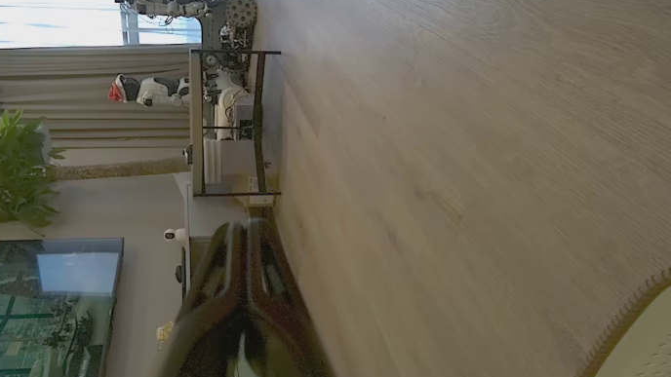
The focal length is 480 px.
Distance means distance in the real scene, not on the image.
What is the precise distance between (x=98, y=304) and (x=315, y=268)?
4.383 ft

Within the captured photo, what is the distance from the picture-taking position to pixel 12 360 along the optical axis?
2.202 m

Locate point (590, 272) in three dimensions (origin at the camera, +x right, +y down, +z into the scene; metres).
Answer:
(0.308, 0.101, 0.669)

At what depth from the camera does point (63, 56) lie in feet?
11.246

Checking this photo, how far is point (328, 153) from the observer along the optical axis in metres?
1.727

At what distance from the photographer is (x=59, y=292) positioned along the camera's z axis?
2527 mm

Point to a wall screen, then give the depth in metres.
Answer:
(26, 332), 2.323 metres

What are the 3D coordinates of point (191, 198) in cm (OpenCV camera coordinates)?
(-78.8, 5.8, 257.2)

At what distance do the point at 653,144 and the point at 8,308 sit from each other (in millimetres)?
2927

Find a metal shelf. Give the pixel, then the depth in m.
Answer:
(228, 120), 2.996 m

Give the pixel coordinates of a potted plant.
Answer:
(2,173)

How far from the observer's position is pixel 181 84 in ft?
11.048

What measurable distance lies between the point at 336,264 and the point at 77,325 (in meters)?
1.577

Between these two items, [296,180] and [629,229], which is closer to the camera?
[629,229]

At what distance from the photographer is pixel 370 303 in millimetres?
1437

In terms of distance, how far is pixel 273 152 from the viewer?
2.747 meters

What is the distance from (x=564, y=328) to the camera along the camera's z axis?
28.37 inches

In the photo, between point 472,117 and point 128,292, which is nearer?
point 472,117

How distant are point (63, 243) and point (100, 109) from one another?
130.2 cm
